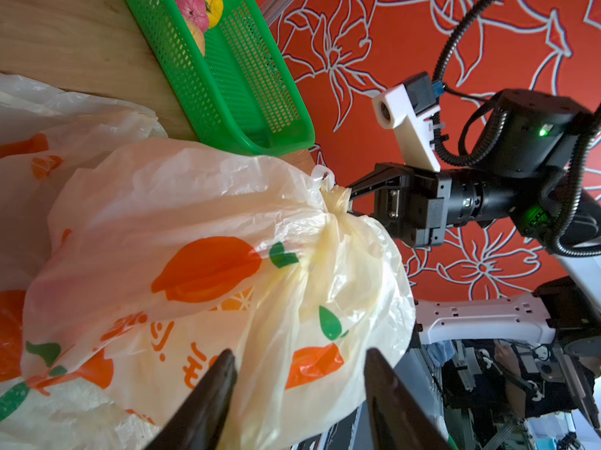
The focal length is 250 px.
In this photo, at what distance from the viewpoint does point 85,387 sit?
0.666 ft

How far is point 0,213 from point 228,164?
199 millimetres

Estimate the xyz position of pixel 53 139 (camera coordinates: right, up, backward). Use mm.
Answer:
(-236, 77, -238)

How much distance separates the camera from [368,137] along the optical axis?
2.340 feet

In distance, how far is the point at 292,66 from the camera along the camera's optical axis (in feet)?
2.42

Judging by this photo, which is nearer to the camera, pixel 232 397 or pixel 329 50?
pixel 232 397

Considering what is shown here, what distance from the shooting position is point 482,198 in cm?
26.5

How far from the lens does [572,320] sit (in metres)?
0.38

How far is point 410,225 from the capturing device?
259mm

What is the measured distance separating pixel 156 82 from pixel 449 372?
1.59 metres

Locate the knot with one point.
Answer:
(334,200)

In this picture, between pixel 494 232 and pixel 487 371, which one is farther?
pixel 487 371

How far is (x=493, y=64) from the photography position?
55.1 centimetres

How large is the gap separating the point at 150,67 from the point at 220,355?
425mm

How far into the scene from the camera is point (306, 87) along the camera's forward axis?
0.74 metres

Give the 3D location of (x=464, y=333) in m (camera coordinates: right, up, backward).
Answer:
(0.284, -0.175, -0.442)

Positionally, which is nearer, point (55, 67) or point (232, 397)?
point (232, 397)

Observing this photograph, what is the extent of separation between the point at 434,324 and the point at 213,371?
0.47 meters
